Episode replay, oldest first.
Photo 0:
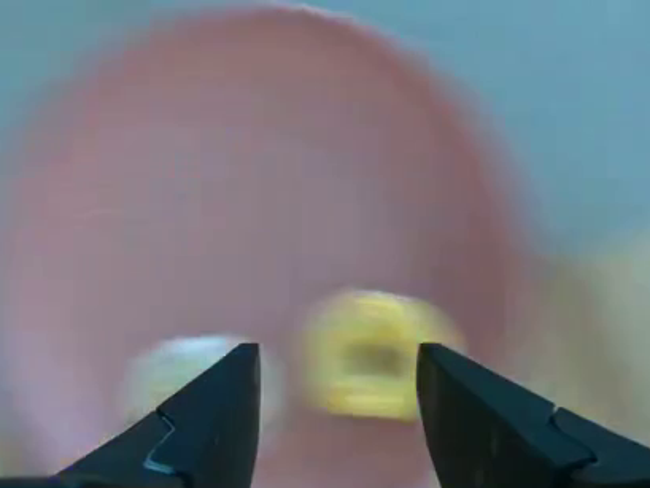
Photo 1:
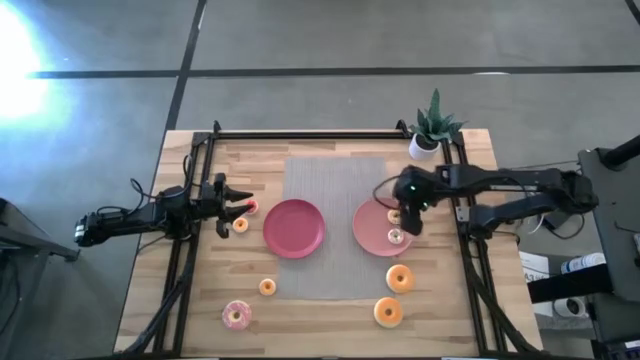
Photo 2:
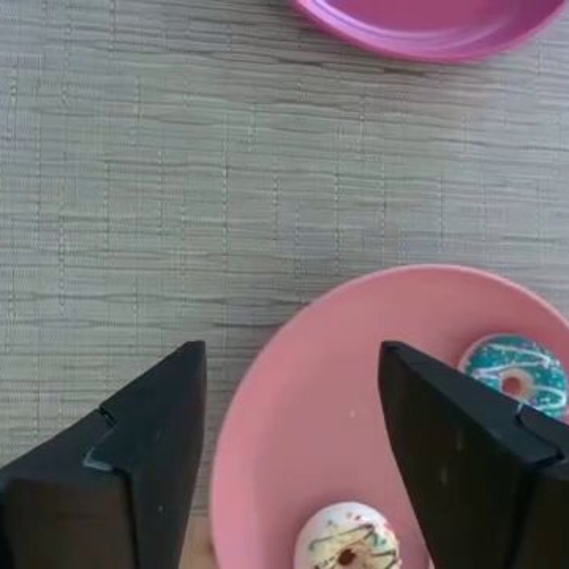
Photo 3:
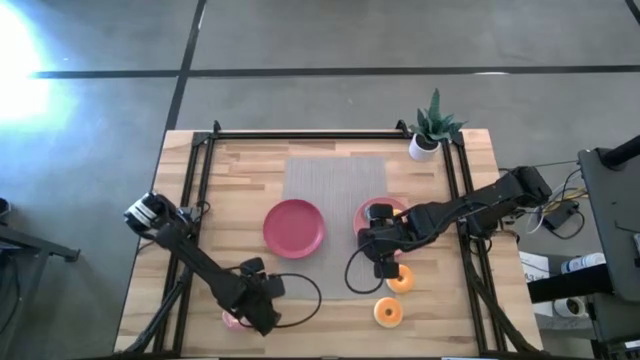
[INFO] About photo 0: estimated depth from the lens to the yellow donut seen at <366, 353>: 0.193 m
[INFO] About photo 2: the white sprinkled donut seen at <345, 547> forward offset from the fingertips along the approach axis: 0.069 m
